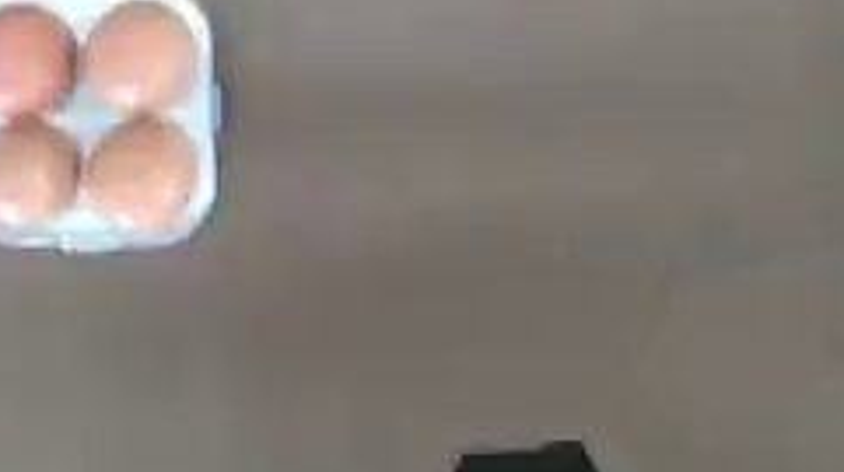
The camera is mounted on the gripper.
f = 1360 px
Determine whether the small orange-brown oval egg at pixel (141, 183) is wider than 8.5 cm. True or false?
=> False.
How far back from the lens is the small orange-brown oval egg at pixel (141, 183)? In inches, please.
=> 20.2 in.
